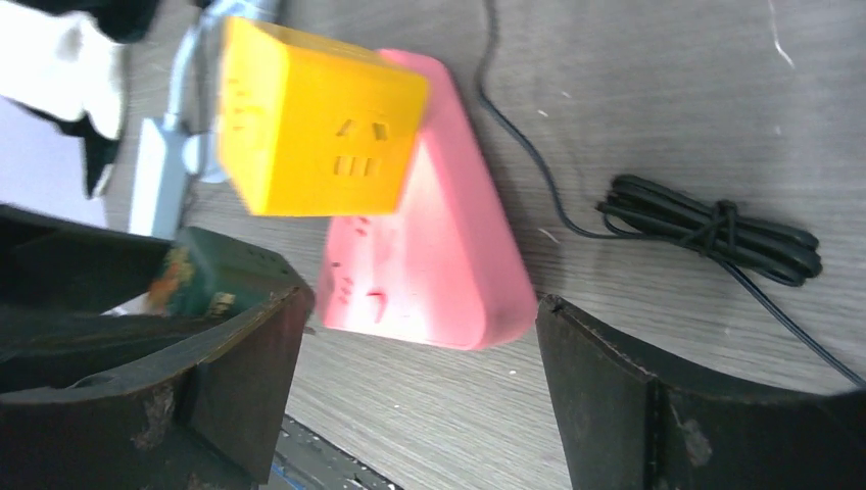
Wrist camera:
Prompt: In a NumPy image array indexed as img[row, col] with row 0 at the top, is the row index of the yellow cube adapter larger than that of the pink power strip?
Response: No.

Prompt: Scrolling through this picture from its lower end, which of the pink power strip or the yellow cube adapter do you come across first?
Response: The pink power strip.

